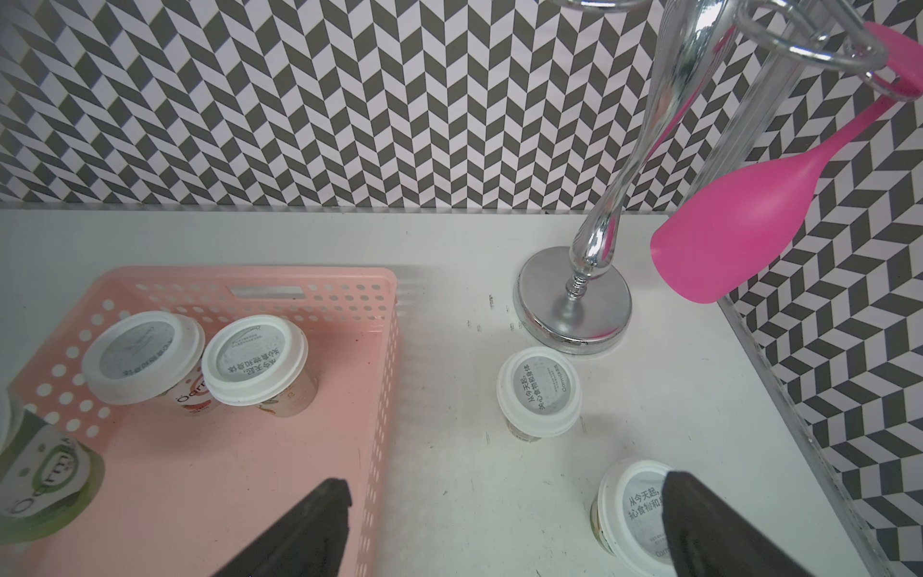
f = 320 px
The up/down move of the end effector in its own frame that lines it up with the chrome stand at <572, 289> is 73 mm down.
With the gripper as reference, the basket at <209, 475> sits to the left.
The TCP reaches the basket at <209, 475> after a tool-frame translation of 237 mm to the left, 156 mm down and 118 mm forward.
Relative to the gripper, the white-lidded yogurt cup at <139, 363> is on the left.
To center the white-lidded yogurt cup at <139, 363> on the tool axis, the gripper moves 273 mm to the left and 64 mm down.
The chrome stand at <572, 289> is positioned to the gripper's right.
